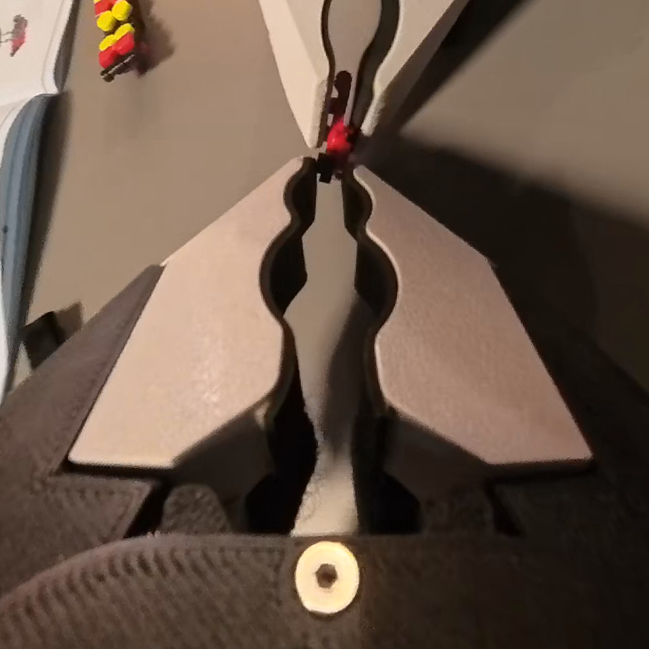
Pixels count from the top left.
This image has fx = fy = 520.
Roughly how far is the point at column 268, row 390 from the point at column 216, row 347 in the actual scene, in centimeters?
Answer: It comes to 1.2 cm.
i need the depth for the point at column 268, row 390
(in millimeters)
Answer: Around 76 mm.
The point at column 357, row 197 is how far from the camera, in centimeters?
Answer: 12.1 cm, roughly.
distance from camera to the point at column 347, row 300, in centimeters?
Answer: Somewhere near 15.1 cm.
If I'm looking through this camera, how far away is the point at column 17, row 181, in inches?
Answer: Somewhere near 7.9 in.
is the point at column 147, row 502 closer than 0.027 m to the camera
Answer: nope
